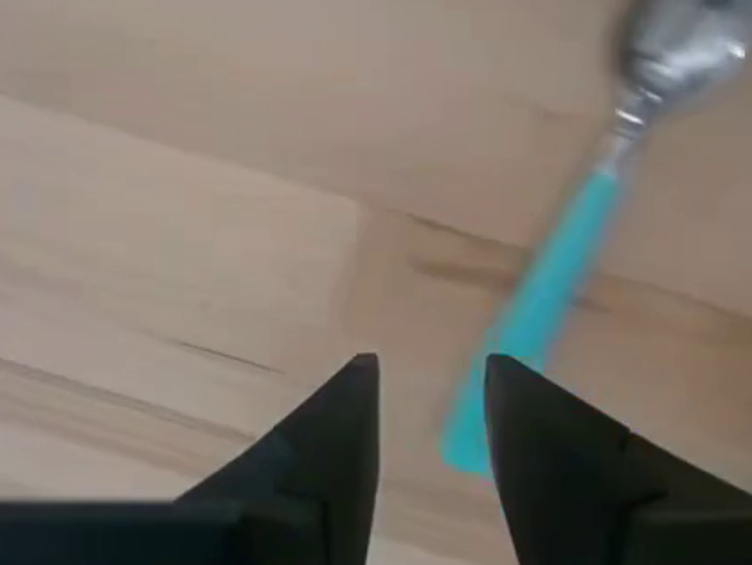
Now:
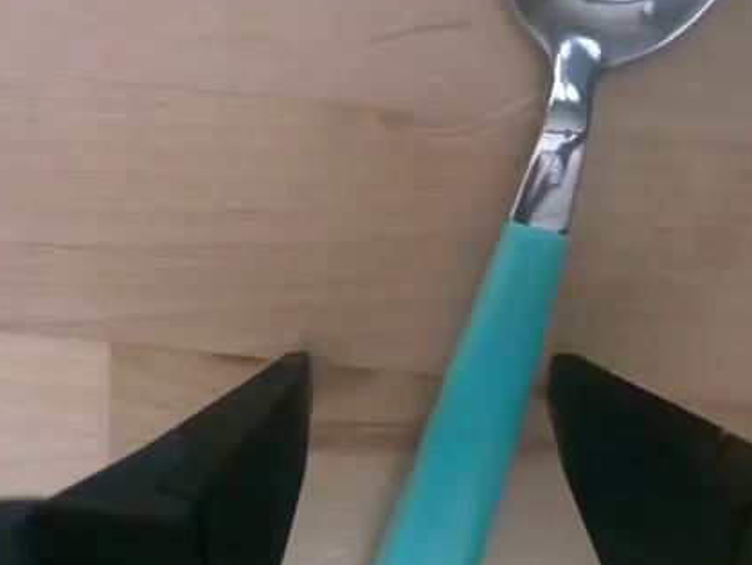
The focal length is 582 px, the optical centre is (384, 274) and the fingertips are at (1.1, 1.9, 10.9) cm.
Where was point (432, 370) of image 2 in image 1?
[528, 248]
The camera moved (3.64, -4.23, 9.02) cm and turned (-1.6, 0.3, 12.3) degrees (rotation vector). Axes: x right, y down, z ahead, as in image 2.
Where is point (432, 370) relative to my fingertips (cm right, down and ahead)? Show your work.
In image 1: (528, 248)
Lens distortion: small
Corrected for the turn = (528, 248) rotated by (1.6, -0.3, -12.3) degrees = (515, 202)
Disparity in y = 202 - 370 = -168 px
Pixels from centre = 202 - 274 = -72 px
Depth = (focal length * move down - pixels from centre * move ahead) / disparity = (582 * (-4.23) - (-72) * 9.02) / (-168) = (-2461.86 - (-649.44)) / (-168) = -1812.42 / (-168) = 10.8 cm
Right of the camera = (x - centre x) * depth / focal length = (432 - 384) * 10.8 / 582 = 0.9 cm
Down from the camera = (y - centre y) * depth / focal length = (370 - 274) * 10.8 / 582 = 1.8 cm
From the fingertips = (right, down, depth) - fingertips = (0.9, 1.8, 10.8) - (1.1, 1.9, 10.9) = (-0.2, -0.1, -0.1) cm
Between the fingers? yes
